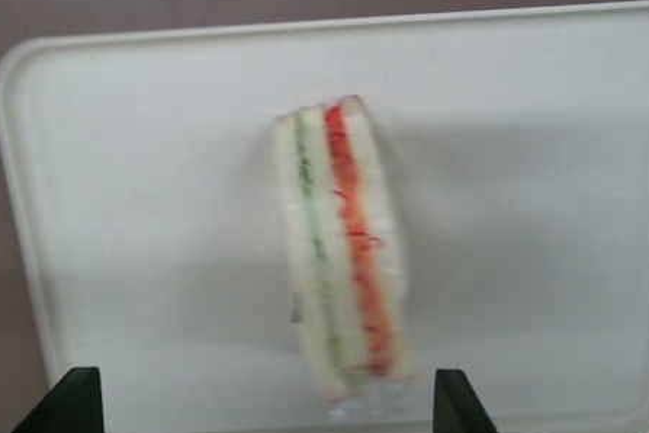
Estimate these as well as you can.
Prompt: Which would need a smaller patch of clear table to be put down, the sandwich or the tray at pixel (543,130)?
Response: The sandwich.

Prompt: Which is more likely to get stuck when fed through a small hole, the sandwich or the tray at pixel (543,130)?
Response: The tray.

